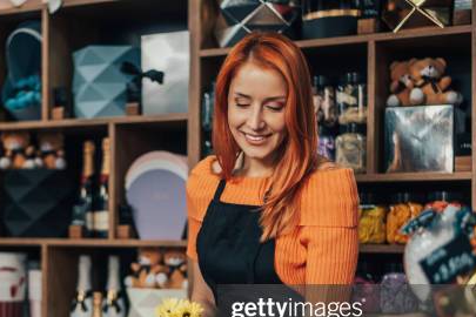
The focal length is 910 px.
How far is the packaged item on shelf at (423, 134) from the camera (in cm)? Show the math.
Edge pixels: (384, 138), (454, 138)
Actual size ≈ 23.8 cm
Apparent size = 454 − 384 = 70 px
Distance from the camera = focal length × actual size / apparent size = 910 × 23.8 / 70 = 309.4 cm
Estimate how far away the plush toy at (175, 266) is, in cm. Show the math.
Edge pixels: (175, 250), (175, 288)
Actual size ≈ 15.1 cm
Apparent size = 288 − 250 = 38 px
Distance from the camera = focal length × actual size / apparent size = 910 × 15.1 / 38 = 361.6 cm
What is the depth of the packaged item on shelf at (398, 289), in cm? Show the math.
Edge pixels: (395, 264), (395, 314)
Actual size ≈ 16.7 cm
Apparent size = 314 − 264 = 50 px
Distance from the camera = focal length × actual size / apparent size = 910 × 16.7 / 50 = 303.9 cm
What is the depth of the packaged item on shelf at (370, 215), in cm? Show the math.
Edge pixels: (370, 192), (369, 244)
Actual size ≈ 18.0 cm
Apparent size = √((370 − 369)² + (244 − 192)²) = 52 px
Distance from the camera = focal length × actual size / apparent size = 910 × 18.0 / 52 = 315.0 cm
